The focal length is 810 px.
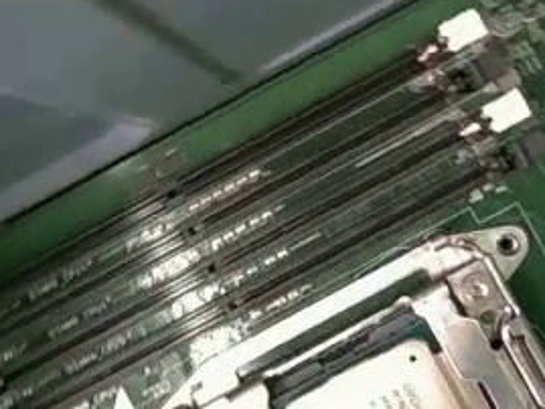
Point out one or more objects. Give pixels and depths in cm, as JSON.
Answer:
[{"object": "cpu cover", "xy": [511, 320], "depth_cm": 18.6}]

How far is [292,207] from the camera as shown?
0.196m

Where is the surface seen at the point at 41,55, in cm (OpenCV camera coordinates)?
(-3.0, -2.0, 10.7)

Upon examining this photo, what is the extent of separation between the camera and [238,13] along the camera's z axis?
0.133m

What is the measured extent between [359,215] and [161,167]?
1.96 inches

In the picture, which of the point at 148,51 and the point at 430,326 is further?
the point at 430,326

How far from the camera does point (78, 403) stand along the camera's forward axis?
206mm

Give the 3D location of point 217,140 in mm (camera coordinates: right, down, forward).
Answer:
(-13, -16, 198)

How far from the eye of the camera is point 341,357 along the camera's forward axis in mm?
194

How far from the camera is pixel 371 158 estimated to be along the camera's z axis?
19.2cm

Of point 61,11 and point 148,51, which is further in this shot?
point 148,51

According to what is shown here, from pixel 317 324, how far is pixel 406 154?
0.046m

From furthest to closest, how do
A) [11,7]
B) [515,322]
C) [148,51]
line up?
1. [515,322]
2. [148,51]
3. [11,7]

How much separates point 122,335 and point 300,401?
1.85 inches

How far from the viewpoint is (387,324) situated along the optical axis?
0.630 feet

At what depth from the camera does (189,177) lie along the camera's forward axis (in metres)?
0.198

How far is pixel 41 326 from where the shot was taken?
0.672 feet

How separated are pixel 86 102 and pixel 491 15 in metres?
0.102
